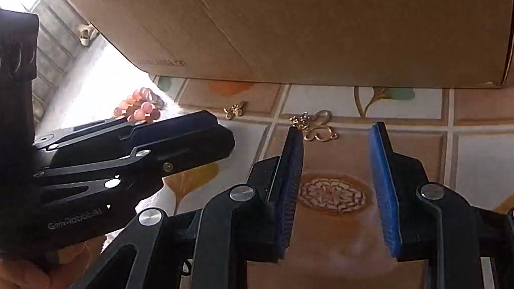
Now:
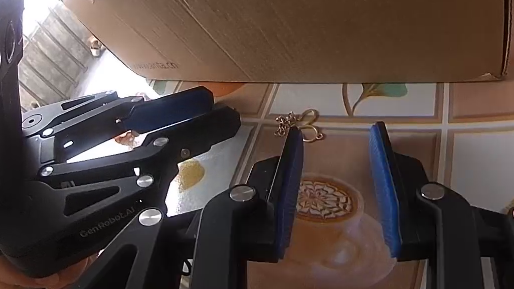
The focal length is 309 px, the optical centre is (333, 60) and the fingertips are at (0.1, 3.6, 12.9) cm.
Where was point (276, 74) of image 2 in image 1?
[288, 75]
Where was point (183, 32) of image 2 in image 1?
[198, 35]
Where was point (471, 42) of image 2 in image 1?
[478, 57]
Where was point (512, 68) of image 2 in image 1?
[510, 77]
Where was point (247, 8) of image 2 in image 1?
[270, 15]
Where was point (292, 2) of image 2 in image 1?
[315, 15]
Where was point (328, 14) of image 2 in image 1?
[349, 27]
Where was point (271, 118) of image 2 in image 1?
[284, 117]
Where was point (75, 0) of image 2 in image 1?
out of view
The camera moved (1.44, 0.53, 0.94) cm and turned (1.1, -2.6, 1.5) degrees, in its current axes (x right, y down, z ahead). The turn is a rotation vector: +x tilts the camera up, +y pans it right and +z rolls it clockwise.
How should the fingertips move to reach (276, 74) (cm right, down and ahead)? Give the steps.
Match in image 1: (288, 75)
Lens distortion: small
Without the rotation = (288, 75) rotated by (-1.1, 2.6, -1.5) degrees = (303, 82)
Shift in x = 303 - 276 = 27 px
Pixels from centre = 303 - 333 = -30 px
Depth = (focal length * move right - pixels from centre * move ahead) / shift = (309 * 1.44 - (-30) * 0.94) / 27 = (444.96 - (-28.2)) / 27 = 473.16 / 27 = 17.5 cm
Right of the camera = (x - centre x) * depth / focal length = (276 - 333) * 17.5 / 309 = -3.2 cm
Down from the camera = (y - centre y) * depth / focal length = (74 - 60) * 17.5 / 309 = 0.8 cm
From the fingertips = (right, down, depth) - fingertips = (-3.2, 0.8, 17.5) - (0.1, 3.6, 12.9) = (-3.3, -2.8, 4.6) cm
Between the fingers? no
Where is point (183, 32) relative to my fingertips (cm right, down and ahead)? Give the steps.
Match in image 1: (198, 35)
Lens distortion: too large to triangulate
Depth by eye: about 16.0 cm
Right of the camera: about -8.5 cm
Down from the camera: about -1.6 cm
From the fingertips = (right, down, depth) - fingertips = (-8.5, -1.6, 16.0) - (0.1, 3.6, 12.9) = (-8.6, -5.2, 3.1) cm
Between the fingers? no
